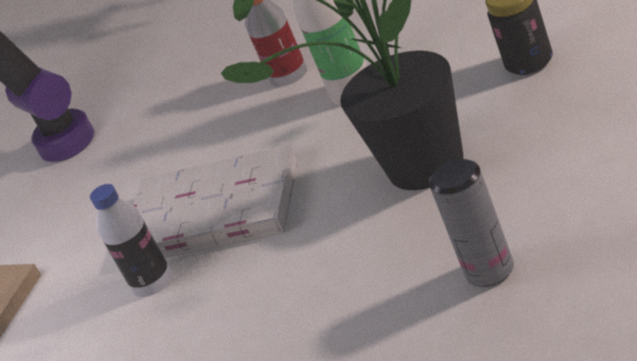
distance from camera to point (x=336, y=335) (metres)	1.47
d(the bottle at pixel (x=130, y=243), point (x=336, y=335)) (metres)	0.28
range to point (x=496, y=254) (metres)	1.42
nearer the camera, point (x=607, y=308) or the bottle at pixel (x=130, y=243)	point (x=607, y=308)
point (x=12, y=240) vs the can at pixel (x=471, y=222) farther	point (x=12, y=240)
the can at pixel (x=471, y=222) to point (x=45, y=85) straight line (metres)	0.75
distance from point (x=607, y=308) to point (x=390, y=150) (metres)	0.33
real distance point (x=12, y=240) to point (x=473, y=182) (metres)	0.73
